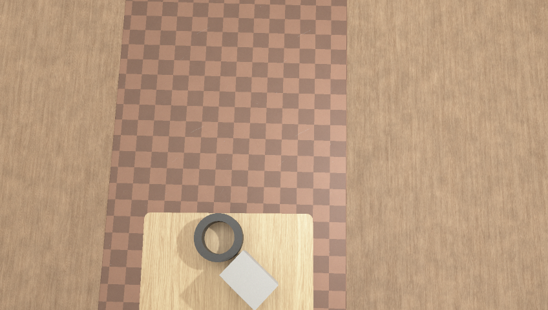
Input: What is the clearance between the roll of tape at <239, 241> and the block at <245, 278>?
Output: 0.8 cm
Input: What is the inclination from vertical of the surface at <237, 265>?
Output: 90 degrees
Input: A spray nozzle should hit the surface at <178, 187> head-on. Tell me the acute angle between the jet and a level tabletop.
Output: 90 degrees
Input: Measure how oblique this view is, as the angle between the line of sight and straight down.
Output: 11 degrees
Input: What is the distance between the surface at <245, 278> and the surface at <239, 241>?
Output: 10.1 cm
